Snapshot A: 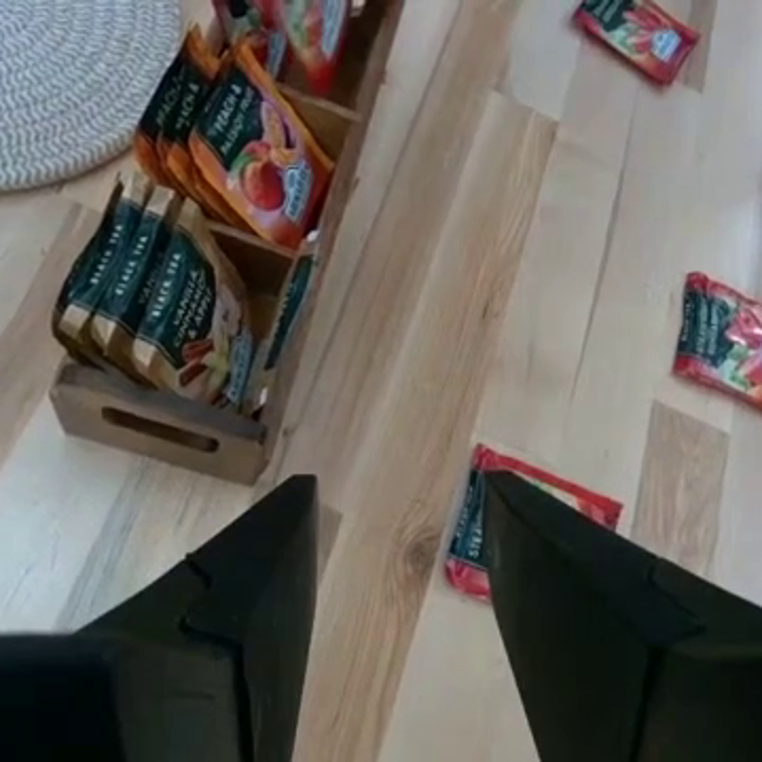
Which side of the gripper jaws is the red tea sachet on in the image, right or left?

right

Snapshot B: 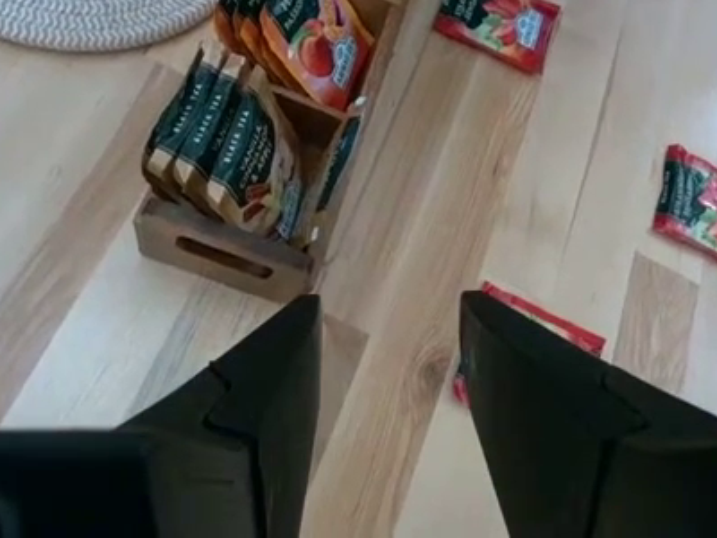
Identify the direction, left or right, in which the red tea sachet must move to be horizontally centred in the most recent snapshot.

left

